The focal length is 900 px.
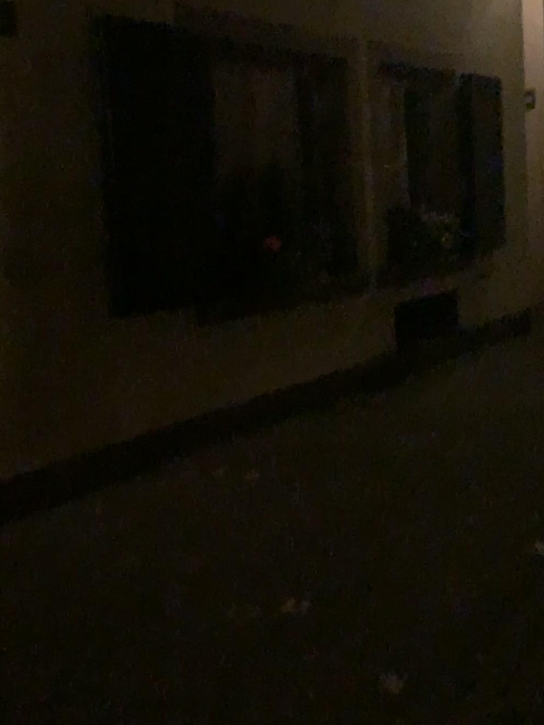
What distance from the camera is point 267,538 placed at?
388cm

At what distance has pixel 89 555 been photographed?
3788 millimetres

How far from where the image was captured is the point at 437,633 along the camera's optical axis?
9.96 ft

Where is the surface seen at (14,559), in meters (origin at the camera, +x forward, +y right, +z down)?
(3.78, -1.05, 0.81)

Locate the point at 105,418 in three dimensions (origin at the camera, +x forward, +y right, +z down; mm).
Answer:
(4735, -864, 291)

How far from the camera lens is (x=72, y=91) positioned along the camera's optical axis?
4394 millimetres

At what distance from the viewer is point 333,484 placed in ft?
14.5

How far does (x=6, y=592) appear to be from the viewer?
137 inches

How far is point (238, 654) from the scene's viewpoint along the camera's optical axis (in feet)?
9.76

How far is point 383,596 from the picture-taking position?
3315mm

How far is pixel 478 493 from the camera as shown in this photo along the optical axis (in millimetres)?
4246

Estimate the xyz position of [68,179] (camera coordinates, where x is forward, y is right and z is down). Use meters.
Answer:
(4.42, -1.00, -0.91)
